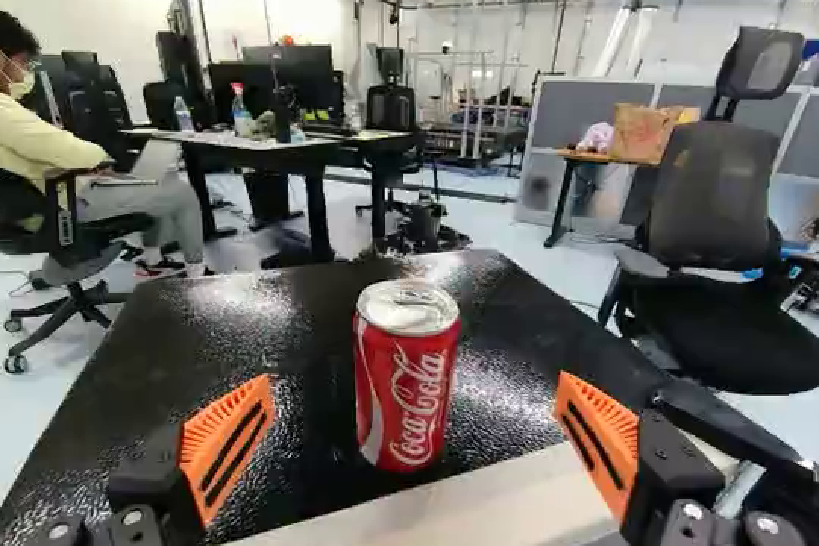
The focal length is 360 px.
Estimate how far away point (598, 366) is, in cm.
32.1
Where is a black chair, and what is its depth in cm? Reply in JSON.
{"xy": [712, 205], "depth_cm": 116.0}
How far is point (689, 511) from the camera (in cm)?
10.5
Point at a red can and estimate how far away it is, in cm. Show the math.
Position in the image: (408, 358)
Opposite edges: (355, 375), (454, 375)
Apparent span = 454 - 355 = 99 px
Real span ≈ 5.4 cm
Depth = focal length * real span / apparent span = 360 * 5.4 / 99 = 19.6 cm
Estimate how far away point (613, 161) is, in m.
2.38
